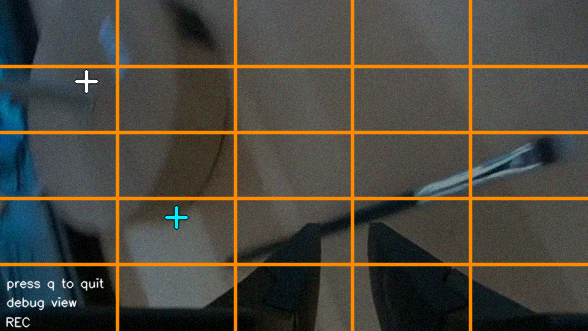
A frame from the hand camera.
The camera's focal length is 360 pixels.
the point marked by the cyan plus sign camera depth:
21.6 cm.
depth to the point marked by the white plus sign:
20.3 cm.
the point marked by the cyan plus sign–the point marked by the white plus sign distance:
9.0 cm.
